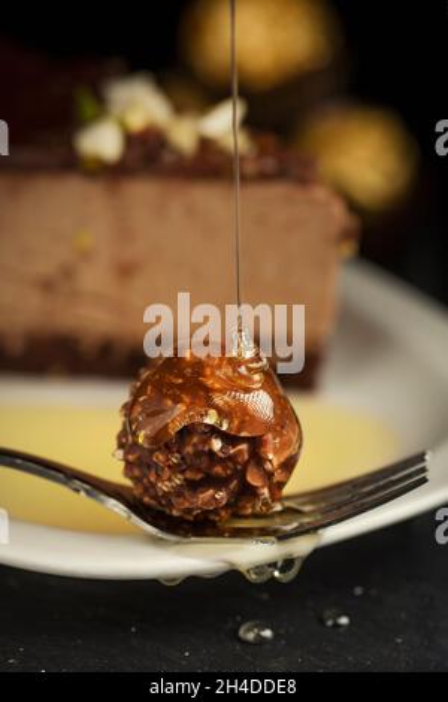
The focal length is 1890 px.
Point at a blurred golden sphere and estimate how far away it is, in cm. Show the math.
Location: (362, 154)
Opposite edges: (311, 117), (409, 187)
Apparent size = √((409 - 311)² + (187 - 117)²) = 120 px
True size ≈ 3.0 cm
Distance from the camera = focal length · true size / apparent size = 1890 · 3.0 / 120 = 47.2 cm
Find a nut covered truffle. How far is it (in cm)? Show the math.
Location: (209, 436)
Opposite edges: (121, 429), (300, 444)
Apparent size = √((300 - 121)² + (444 - 429)²) = 180 px
True size ≈ 2.8 cm
Distance from the camera = focal length · true size / apparent size = 1890 · 2.8 / 180 = 29.4 cm
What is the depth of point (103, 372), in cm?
42.5
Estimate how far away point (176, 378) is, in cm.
29.9
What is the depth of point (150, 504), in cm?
30.6
